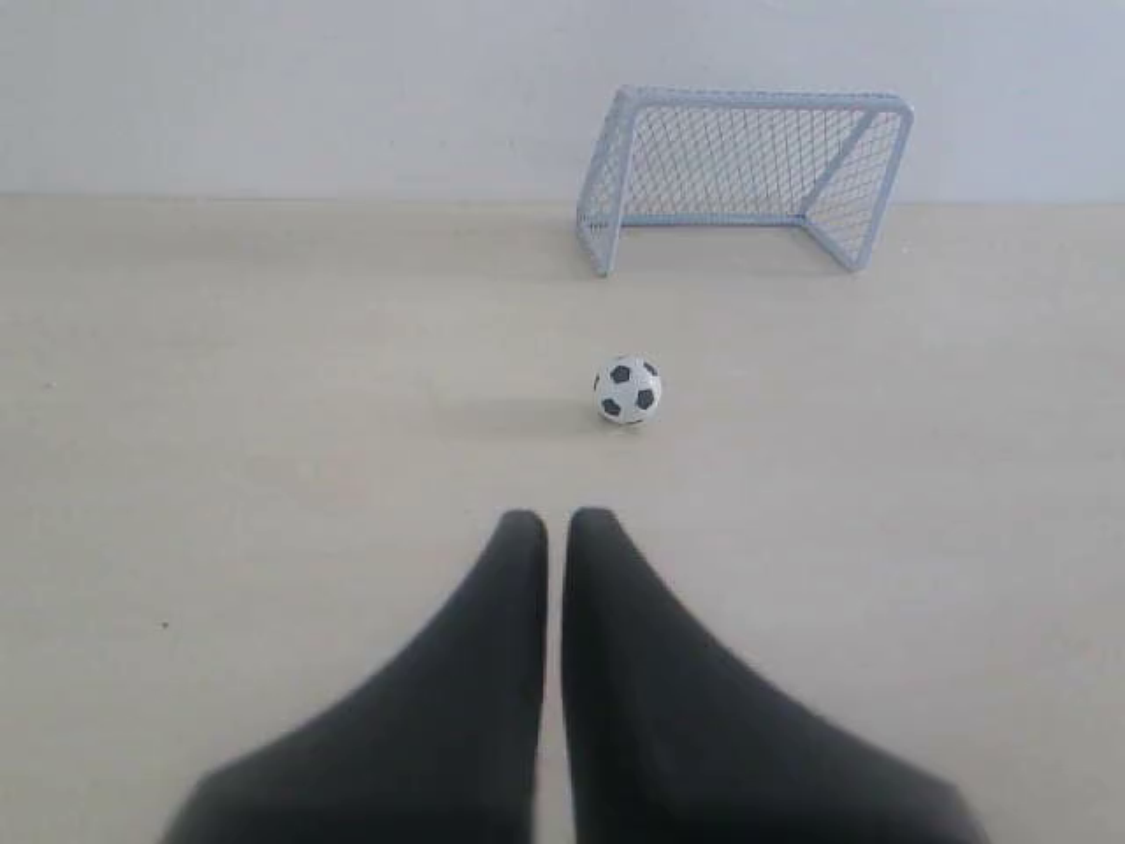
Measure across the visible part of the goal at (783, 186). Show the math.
Actual size ~ 21.2 cm
Opposite edges: (585, 181), (894, 189)
Size in the image = sqrt((894 - 585)**2 + (189 - 181)**2) = 309 px
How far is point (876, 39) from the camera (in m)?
0.663
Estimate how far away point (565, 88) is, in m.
0.641
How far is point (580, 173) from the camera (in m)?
0.687
